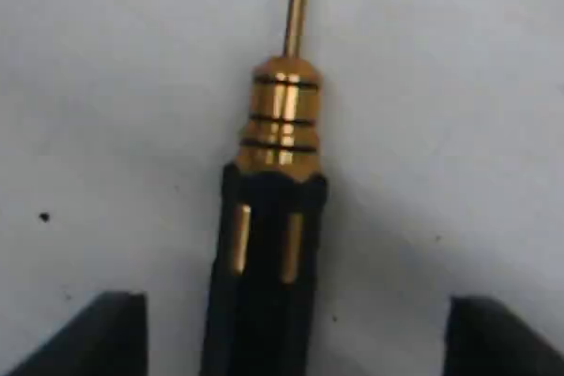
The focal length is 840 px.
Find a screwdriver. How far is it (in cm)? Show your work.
Pixel: (262, 296)
Endpoints: (221, 189), (326, 201)
Apparent size = sqrt((326 - 221)^2 + (201 - 189)^2) = 106 px
Real size: about 1.8 cm
Distance = focal length * real size / apparent size = 840 * 1.8 / 106 = 14.3 cm
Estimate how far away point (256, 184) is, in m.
0.14
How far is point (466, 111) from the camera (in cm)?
15.3
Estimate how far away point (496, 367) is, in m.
0.10
